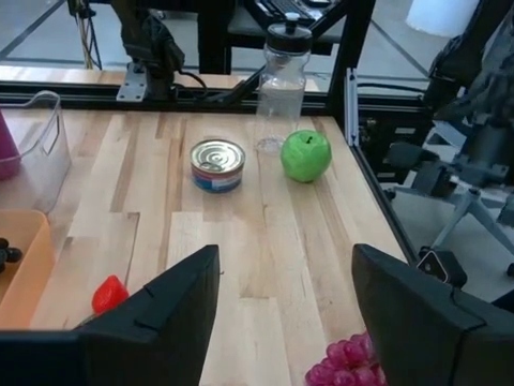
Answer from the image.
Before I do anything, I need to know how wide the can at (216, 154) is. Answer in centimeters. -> about 7.6 centimeters
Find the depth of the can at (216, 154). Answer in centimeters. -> about 53.6 centimeters
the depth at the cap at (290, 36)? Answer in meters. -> about 0.488 meters
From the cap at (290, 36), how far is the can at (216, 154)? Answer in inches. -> about 7.9 inches
